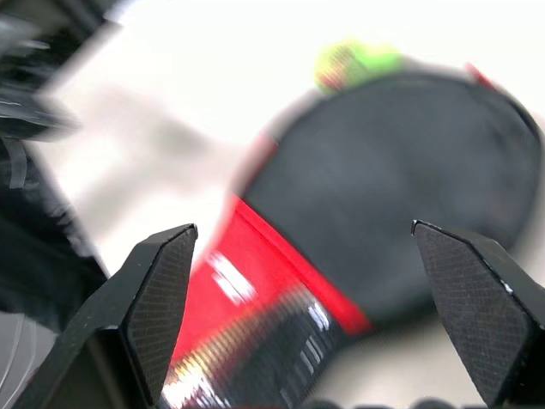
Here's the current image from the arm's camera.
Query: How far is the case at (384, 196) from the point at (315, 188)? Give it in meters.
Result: I'd say 0.045 m.
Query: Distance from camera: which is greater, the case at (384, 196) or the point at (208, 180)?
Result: The point at (208, 180) is further away.
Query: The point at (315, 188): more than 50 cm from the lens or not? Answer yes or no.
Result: No
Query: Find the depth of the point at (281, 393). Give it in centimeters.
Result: Roughly 16.9 cm from the viewpoint.
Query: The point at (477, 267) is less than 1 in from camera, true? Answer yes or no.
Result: No
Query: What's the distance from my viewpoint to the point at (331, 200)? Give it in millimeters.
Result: 212 mm or so.
